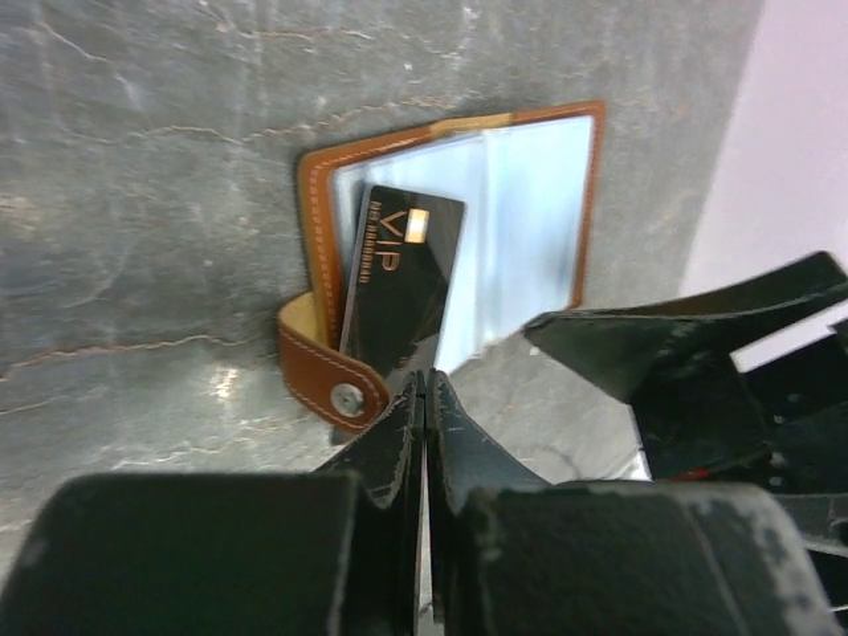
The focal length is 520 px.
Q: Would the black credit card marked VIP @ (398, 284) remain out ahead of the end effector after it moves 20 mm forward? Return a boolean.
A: True
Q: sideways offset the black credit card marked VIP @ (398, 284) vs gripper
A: Left: 9 mm
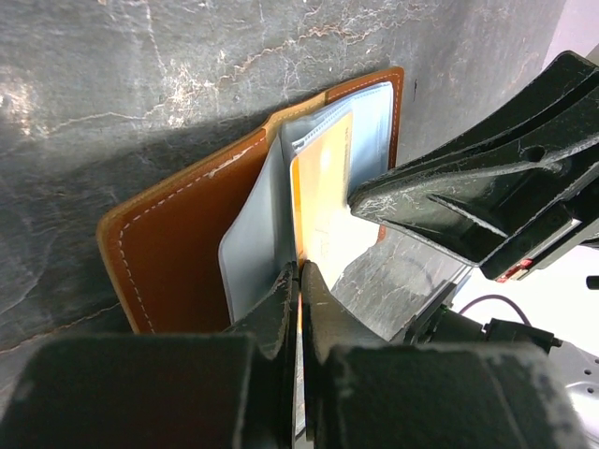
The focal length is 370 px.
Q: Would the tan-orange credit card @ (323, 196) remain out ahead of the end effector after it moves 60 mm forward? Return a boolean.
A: False
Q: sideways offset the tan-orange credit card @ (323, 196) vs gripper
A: Right: 10 mm
